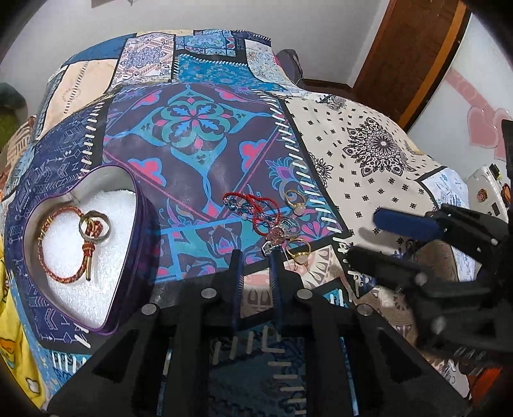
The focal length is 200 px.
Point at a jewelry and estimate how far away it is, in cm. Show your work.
Location: (298, 207)
Opposite edges: (288, 190), (304, 212)
Size in pixels = sqrt((304 - 288)**2 + (212 - 190)**2) = 27 px
Physical size ~ 2.3 cm
Distance = focal length * physical size / size in pixels = 200 * 2.3 / 27 = 17.0 cm
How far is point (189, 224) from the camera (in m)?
0.132
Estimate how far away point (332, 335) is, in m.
0.053
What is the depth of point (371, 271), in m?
0.093
